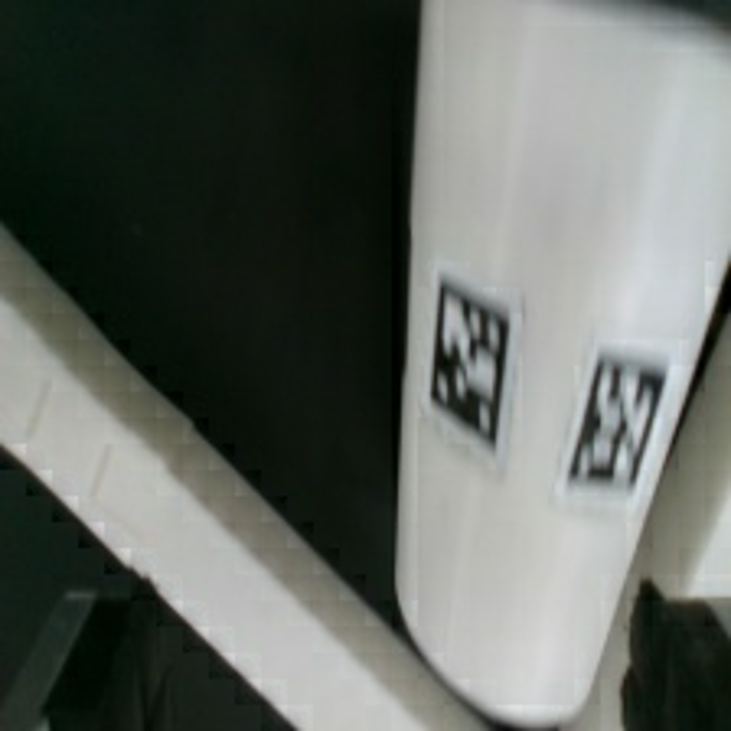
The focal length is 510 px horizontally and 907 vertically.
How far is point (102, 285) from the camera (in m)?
0.178
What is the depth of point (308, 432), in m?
0.186
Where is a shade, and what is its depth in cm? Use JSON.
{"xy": [556, 327], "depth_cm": 11.2}
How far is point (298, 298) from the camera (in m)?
0.182
